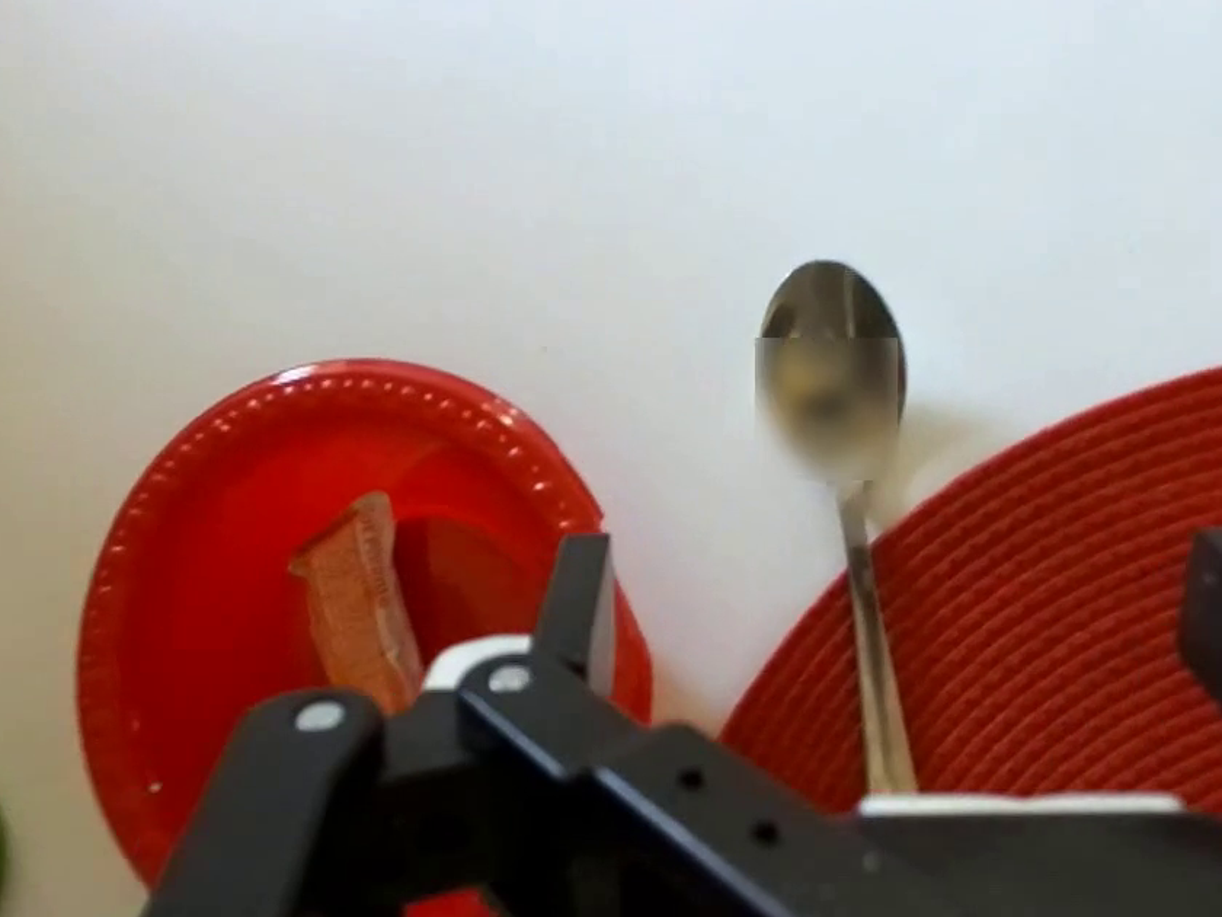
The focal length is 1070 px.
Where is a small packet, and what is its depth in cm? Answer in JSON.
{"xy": [362, 603], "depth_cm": 28.7}
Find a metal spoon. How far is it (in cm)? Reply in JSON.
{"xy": [882, 663], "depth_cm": 26.0}
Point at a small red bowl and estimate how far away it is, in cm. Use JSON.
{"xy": [191, 588], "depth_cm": 27.9}
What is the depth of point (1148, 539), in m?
0.257
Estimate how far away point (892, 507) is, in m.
0.272
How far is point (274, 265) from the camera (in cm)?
31.8
